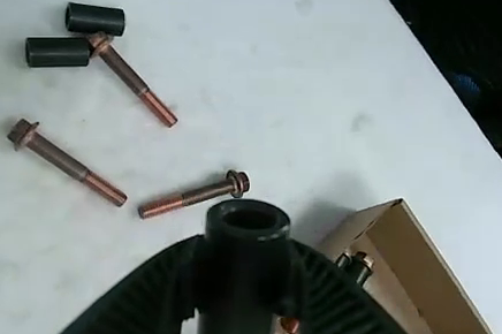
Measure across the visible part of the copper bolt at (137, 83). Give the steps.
Physical size: about 7.4 cm
Edges: (89, 35), (176, 122)
Apparent size = sqrt((176 - 89)^2 + (122 - 35)^2) = 123 px
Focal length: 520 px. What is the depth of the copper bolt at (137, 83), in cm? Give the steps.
Depth = focal length * physical size / apparent size = 520 * 7.4 / 123 = 31.3 cm
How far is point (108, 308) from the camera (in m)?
0.102
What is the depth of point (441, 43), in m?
0.522
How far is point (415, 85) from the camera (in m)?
0.462
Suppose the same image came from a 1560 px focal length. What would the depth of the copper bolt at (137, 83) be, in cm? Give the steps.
Depth = focal length * physical size / apparent size = 1560 * 7.4 / 123 = 93.9 cm
